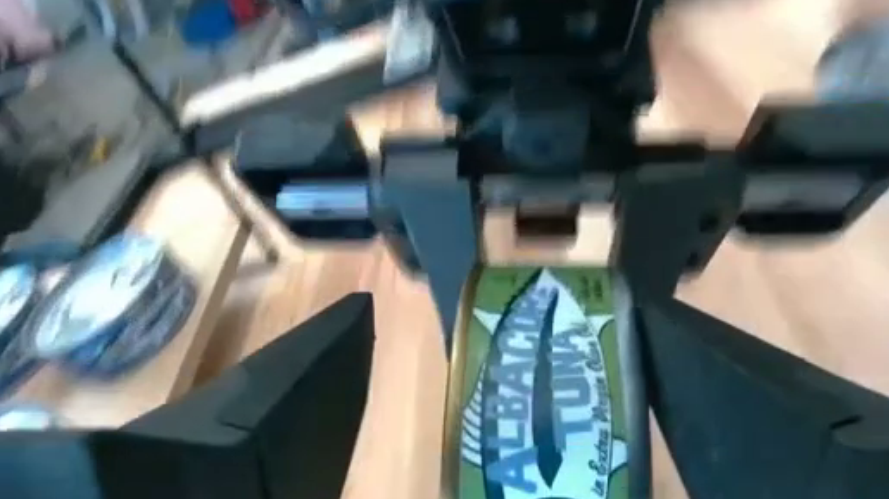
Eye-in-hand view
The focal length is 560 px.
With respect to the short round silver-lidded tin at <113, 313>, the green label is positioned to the right in the frame.
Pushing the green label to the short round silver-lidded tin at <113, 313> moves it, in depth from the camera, farther
